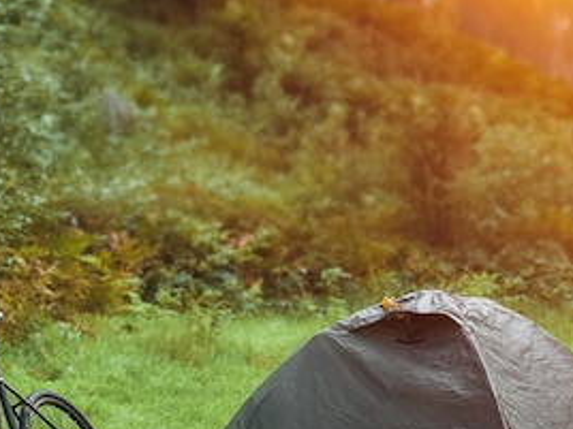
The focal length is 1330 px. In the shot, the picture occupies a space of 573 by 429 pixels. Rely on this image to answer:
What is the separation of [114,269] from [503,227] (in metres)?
6.52

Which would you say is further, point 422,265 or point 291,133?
point 291,133

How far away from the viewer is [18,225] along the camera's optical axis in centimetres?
1475

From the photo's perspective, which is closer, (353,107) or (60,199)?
(60,199)

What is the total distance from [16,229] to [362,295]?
15.1 feet

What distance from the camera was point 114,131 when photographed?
27343 millimetres

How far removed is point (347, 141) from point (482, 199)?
11.2 metres

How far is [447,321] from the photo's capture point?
703 centimetres

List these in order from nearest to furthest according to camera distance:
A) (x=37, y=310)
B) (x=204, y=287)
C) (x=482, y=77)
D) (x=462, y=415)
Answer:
(x=462, y=415) → (x=37, y=310) → (x=204, y=287) → (x=482, y=77)

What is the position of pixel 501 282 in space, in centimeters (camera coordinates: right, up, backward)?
(290, -92, -1810)

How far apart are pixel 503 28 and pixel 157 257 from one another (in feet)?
176

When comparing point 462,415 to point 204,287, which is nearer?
point 462,415

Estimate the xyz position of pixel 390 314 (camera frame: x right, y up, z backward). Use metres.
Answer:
(0.55, -0.53, -7.09)

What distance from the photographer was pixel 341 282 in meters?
17.7

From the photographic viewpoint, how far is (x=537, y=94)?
132ft

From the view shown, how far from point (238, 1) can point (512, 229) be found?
20.3m

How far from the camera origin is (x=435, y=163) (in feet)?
67.2

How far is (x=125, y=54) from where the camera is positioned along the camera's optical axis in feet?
114

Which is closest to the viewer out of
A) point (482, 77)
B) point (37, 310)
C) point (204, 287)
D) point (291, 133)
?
point (37, 310)

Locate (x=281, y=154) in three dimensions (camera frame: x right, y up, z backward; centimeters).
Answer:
(-12, 136, -3023)

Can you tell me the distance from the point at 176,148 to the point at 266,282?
10.4m

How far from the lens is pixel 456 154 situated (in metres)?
20.6

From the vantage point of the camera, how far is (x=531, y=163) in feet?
69.4
